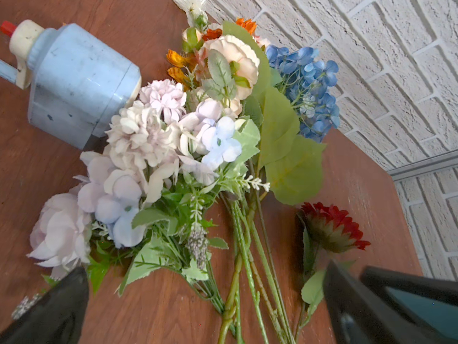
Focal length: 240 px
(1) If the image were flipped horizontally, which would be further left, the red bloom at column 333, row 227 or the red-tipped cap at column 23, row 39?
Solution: the red bloom
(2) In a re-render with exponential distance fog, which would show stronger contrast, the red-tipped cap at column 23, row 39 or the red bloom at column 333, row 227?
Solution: the red-tipped cap
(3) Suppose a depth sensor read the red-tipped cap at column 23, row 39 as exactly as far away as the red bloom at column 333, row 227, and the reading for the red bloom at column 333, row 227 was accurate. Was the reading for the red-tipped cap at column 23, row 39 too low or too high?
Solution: too high
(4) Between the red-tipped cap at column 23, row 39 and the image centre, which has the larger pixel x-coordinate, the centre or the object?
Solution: the centre
